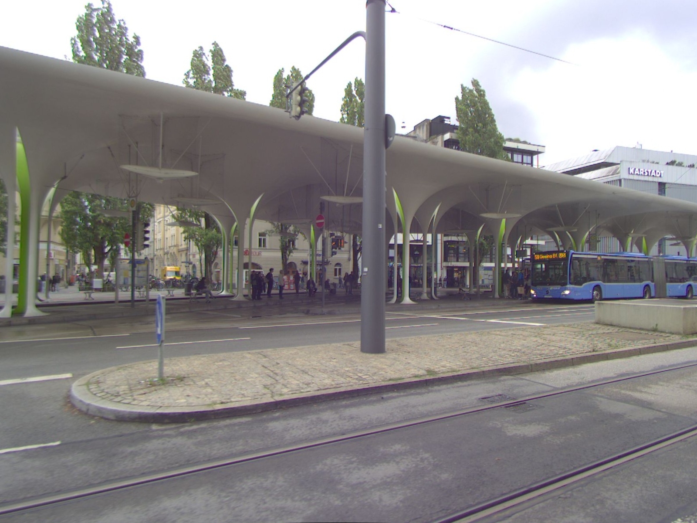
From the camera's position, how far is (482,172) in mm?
21612

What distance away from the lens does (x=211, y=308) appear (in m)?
17.8

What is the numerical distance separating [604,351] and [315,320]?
26.0 feet

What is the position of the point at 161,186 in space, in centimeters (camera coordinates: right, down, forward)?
(-1208, -467, 2755)

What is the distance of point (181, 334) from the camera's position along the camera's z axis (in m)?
9.90

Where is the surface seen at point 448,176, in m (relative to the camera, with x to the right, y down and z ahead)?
(4.96, -4.08, 21.53)

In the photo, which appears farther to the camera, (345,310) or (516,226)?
(516,226)

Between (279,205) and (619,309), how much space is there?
99.8 ft

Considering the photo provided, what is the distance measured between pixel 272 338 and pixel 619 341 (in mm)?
6939

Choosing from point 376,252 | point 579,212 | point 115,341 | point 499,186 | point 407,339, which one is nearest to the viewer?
point 376,252

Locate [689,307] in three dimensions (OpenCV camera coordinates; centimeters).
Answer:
(824, 108, 1053)

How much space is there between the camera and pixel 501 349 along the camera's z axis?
7318 mm

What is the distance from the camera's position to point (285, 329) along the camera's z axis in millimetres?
10899

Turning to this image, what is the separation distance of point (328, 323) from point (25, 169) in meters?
12.1

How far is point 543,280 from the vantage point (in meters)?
24.9

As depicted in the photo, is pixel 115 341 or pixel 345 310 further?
pixel 345 310

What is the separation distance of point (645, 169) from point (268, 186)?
256 feet

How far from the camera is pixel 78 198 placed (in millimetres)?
39971

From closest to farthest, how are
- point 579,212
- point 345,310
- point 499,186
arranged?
point 345,310, point 499,186, point 579,212

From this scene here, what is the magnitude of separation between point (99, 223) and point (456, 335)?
41299mm

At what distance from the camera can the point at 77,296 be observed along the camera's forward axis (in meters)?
24.6

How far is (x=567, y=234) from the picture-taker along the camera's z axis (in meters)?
36.2

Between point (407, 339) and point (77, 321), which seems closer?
point (407, 339)
